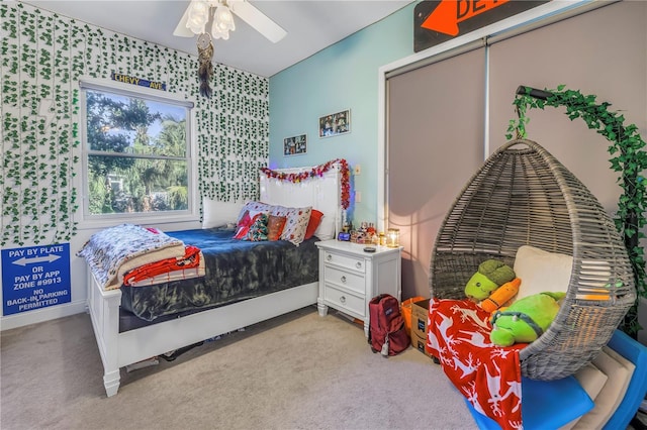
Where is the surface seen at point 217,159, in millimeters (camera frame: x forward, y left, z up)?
(3838, 1362, 710)

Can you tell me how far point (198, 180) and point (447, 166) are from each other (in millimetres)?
2845

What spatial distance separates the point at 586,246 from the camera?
3.60 ft

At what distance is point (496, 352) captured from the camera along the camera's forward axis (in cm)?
119

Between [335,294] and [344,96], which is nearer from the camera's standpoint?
[335,294]

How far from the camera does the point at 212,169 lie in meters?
3.80

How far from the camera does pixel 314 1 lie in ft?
8.44

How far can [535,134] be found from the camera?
6.57 feet

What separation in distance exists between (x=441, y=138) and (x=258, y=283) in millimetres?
1930

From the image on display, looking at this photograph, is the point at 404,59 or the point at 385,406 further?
the point at 404,59

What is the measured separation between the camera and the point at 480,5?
215 centimetres

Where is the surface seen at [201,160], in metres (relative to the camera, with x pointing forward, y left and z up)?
(3.69, 1.51, 0.67)

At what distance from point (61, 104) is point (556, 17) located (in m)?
4.04

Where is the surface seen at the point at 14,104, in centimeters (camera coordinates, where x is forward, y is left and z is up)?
(259, 268, 96)

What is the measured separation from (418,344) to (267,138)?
333 cm

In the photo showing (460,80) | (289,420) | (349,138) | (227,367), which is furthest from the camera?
(349,138)

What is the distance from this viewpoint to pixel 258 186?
426 cm

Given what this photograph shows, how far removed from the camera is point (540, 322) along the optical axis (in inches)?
49.7

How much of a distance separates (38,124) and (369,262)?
320 cm

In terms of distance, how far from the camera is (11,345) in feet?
7.55

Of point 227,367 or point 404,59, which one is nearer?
point 227,367

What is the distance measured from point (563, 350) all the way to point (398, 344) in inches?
47.4

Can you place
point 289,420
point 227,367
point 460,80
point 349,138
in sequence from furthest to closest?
point 349,138, point 460,80, point 227,367, point 289,420
